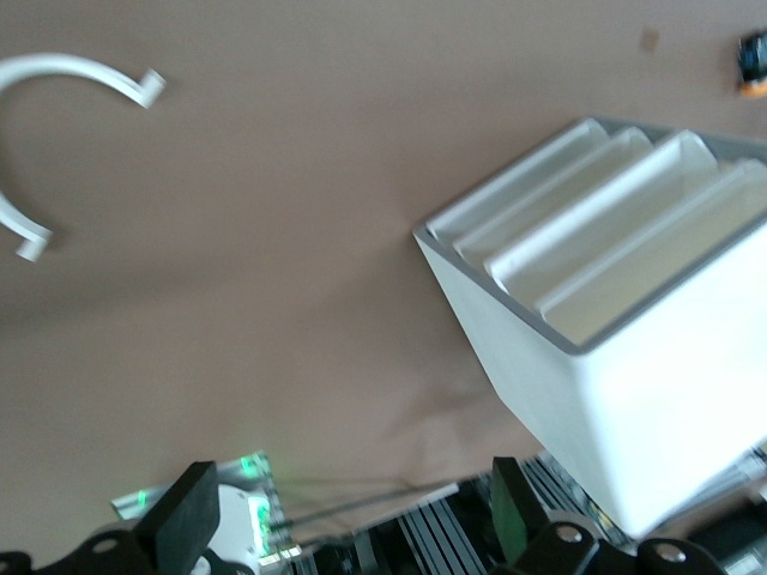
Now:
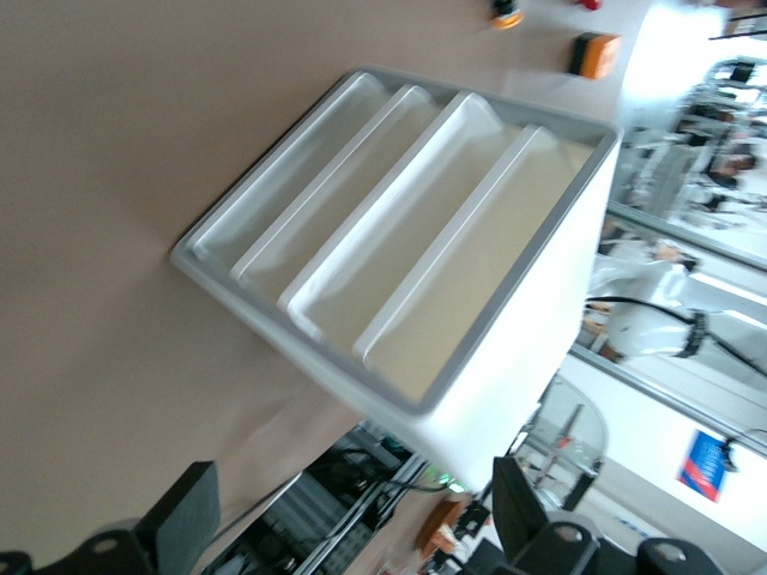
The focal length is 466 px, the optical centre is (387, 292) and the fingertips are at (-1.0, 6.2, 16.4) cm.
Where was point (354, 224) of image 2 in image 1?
[555, 220]
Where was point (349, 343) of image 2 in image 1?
[531, 300]
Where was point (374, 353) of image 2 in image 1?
[550, 315]
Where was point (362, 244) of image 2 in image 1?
[559, 239]
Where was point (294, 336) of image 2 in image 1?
[487, 293]
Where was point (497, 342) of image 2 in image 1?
[665, 327]
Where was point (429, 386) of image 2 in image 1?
[589, 337]
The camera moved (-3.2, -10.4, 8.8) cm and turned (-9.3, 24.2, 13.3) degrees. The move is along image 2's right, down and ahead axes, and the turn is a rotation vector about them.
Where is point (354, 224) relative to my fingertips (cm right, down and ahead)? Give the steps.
Match in image 1: (555, 220)
Lens distortion: small
Without the rotation = (555, 220) rotated by (9.3, -24.2, -13.3) degrees = (326, 131)
Disparity in y = 131 - 224 = -93 px
Pixels from centre = 131 - 292 = -161 px
Depth = (focal length × move down - pixels from centre × move ahead) / disparity = (466 × (-10.4) - (-161) × 8.8) / (-93) = (-4846.4 - (-1416.8)) / (-93) = -3429.6 / (-93) = 36.9 cm
Right of the camera = (x - centre x) × depth / focal length = (354 - 387) × 36.9 / 466 = -2.6 cm
Down from the camera = (y - centre y) × depth / focal length = (224 - 292) × 36.9 / 466 = -5.4 cm
From the fingertips = (right, down, depth) - fingertips = (-2.6, -5.4, 36.9) - (-1.0, 6.2, 16.4) = (-1.6, -11.6, 20.5) cm
Between the fingers? no
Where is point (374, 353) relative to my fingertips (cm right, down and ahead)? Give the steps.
Match in image 1: (550, 315)
Lens distortion: small
Without the rotation = (550, 315) rotated by (9.3, -24.2, -13.3) degrees = (341, 225)
Disparity in y = 225 - 353 = -128 px
Pixels from centre = 225 - 292 = -67 px
Depth = (focal length × move down - pixels from centre × move ahead) / disparity = (466 × (-10.4) - (-67) × 8.8) / (-128) = (-4846.4 - (-589.6)) / (-128) = -4256.8 / (-128) = 33.3 cm
Right of the camera = (x - centre x) × depth / focal length = (374 - 387) × 33.3 / 466 = -0.9 cm
Down from the camera = (y - centre y) × depth / focal length = (353 - 292) × 33.3 / 466 = 4.4 cm
From the fingertips = (right, down, depth) - fingertips = (-0.9, 4.4, 33.3) - (-1.0, 6.2, 16.4) = (0.1, -1.8, 16.9) cm
Between the fingers? no
